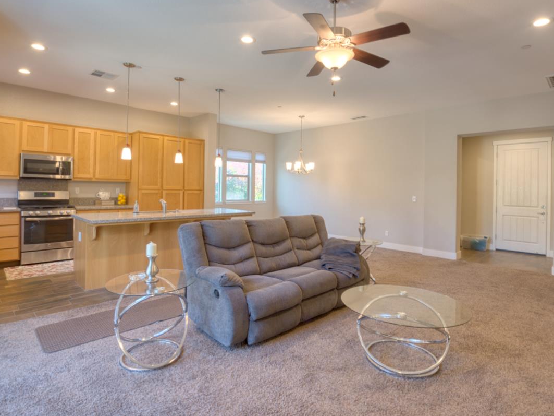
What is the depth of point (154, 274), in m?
2.303
